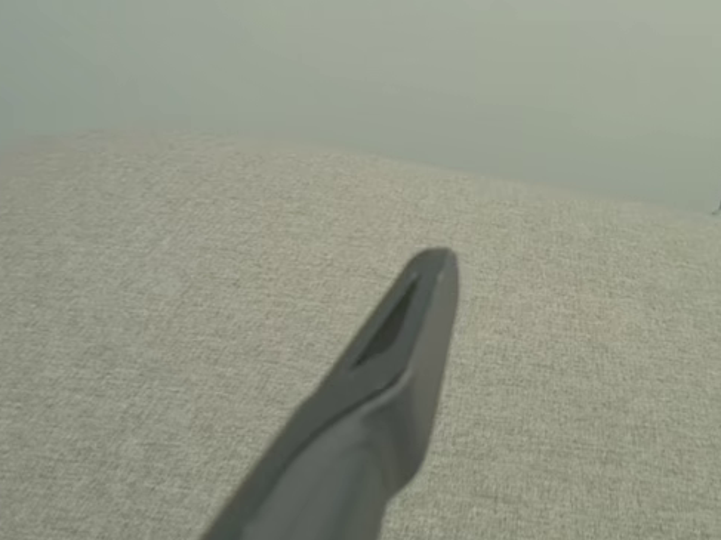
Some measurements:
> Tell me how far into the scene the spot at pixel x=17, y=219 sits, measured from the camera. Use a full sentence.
In this image, the depth of the spot at pixel x=17, y=219 is roughly 40.1 cm.
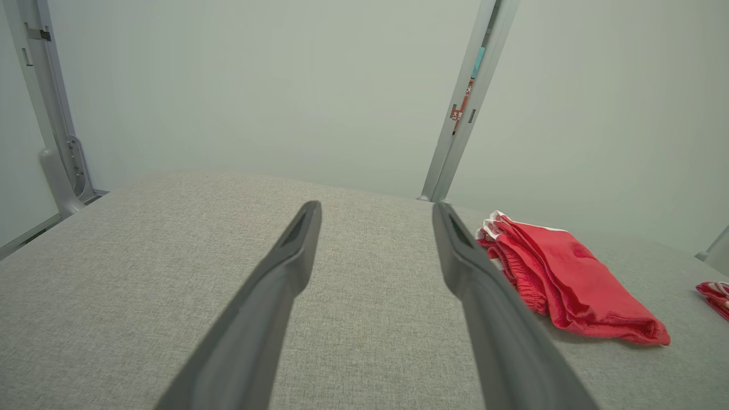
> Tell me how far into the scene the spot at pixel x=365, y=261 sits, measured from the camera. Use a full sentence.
In this image, the depth of the spot at pixel x=365, y=261 is roughly 30.4 cm.
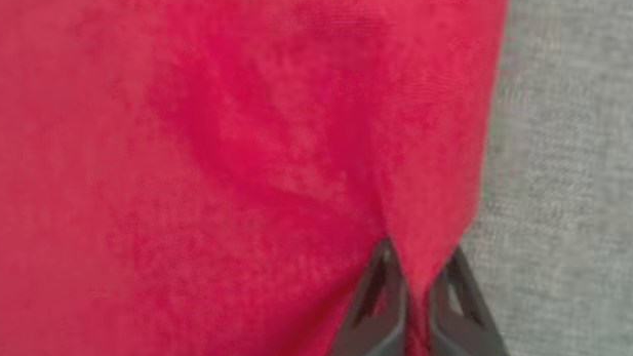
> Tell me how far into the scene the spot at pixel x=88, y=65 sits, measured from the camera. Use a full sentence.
In this image, the depth of the spot at pixel x=88, y=65 is roughly 12.0 cm.
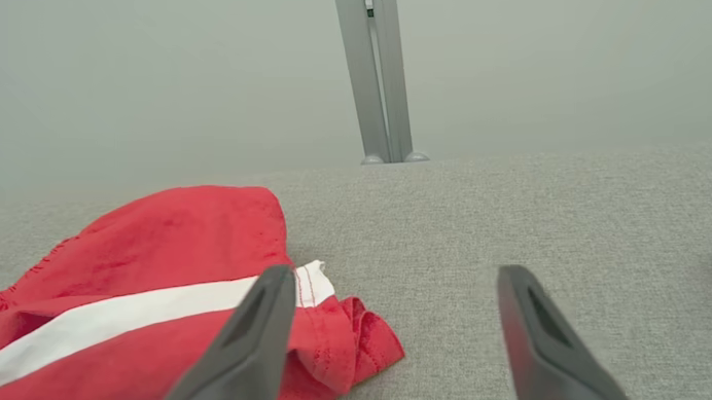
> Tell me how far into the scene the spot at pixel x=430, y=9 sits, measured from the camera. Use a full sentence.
In this image, the depth of the spot at pixel x=430, y=9 is roughly 66.0 cm.
